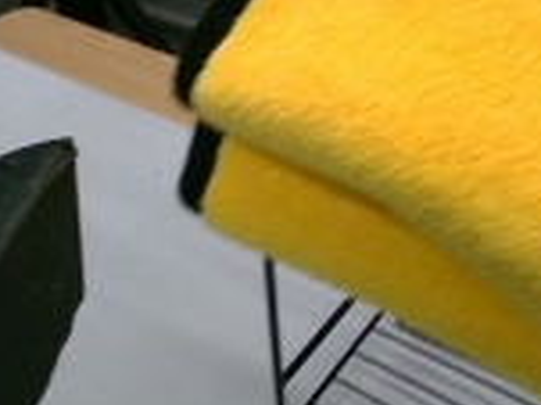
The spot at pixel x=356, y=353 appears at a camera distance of 419 millimeters.
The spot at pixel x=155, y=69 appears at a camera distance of 673 millimeters.
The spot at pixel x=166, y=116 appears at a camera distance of 614 millimeters.
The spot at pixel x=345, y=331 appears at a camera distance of 430 millimeters.
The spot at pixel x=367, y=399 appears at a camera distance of 397 millimeters.
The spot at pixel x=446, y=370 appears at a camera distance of 409 millimeters.
